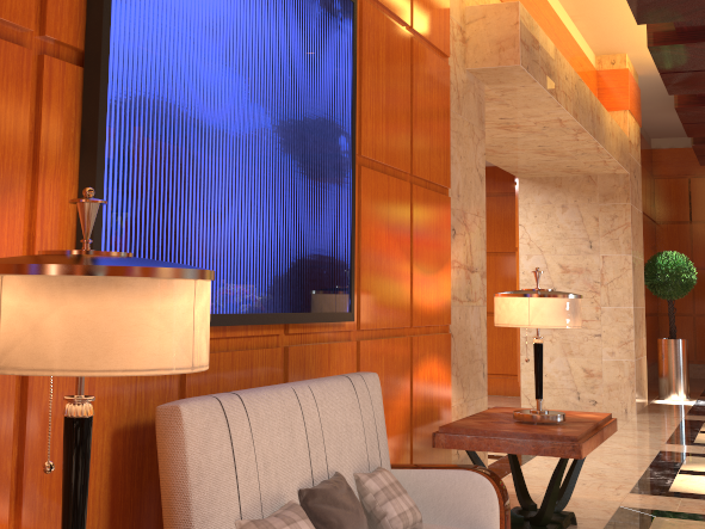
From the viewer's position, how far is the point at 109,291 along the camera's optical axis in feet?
5.41

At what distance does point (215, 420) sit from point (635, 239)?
1059cm

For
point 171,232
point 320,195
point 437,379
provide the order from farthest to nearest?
point 437,379
point 320,195
point 171,232

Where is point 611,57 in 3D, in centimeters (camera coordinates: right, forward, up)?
(308, 1266, 246)

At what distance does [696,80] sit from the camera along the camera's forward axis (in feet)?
32.3

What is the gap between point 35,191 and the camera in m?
2.65

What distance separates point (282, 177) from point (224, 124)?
0.49 metres

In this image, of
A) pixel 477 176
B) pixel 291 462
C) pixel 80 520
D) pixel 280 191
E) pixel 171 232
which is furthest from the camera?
pixel 477 176

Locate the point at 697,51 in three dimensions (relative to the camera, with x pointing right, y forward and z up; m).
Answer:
(2.82, 8.72, 1.74)

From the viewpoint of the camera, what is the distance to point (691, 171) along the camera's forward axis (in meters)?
19.0

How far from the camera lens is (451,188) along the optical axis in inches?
258

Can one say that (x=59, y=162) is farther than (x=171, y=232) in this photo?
No

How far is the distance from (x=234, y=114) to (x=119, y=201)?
78 centimetres

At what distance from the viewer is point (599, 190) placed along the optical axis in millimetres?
12665

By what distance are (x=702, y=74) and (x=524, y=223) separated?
3.73 m

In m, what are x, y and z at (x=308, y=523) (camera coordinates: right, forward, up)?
(-0.13, 3.19, -0.75)

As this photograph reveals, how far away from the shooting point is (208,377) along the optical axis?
11.5 feet

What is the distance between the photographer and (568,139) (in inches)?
390

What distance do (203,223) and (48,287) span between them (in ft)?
5.71

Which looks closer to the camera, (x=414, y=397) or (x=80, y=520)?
(x=80, y=520)

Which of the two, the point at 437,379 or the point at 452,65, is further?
the point at 452,65

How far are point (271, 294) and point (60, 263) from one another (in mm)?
2221

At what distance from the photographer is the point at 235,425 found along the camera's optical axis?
3.12 metres
